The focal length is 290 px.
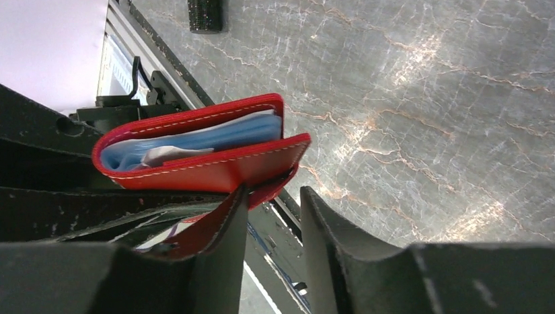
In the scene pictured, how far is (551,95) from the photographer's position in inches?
7.49

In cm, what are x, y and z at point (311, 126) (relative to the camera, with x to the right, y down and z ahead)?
(3.7, -3.4, 31.9)

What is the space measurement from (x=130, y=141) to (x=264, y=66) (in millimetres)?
264

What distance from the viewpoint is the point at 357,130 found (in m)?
0.28

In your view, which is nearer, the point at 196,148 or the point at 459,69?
the point at 196,148

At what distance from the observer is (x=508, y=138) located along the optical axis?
0.21m

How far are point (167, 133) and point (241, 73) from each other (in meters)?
0.28

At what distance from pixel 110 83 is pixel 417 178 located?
2.116 feet

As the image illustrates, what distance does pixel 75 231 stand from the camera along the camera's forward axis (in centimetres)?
10.2

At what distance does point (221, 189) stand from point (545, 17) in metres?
0.23

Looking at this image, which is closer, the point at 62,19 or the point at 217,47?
the point at 217,47

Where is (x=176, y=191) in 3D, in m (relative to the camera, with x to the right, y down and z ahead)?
(-0.046, 0.016, 0.132)

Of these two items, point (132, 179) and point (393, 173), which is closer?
point (132, 179)

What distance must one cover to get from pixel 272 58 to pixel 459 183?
22.9 centimetres

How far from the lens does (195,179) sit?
0.394 ft

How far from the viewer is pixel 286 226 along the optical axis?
37.2 centimetres

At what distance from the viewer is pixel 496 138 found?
213mm

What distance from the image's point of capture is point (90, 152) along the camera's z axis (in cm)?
11.6

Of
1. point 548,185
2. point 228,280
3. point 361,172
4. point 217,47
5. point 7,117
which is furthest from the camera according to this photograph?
point 217,47

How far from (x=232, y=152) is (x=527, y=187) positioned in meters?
0.22

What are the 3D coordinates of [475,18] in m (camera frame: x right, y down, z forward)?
(0.143, -0.100, 0.208)

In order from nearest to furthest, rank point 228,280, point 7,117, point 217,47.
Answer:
point 228,280 → point 7,117 → point 217,47

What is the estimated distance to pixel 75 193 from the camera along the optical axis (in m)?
0.11
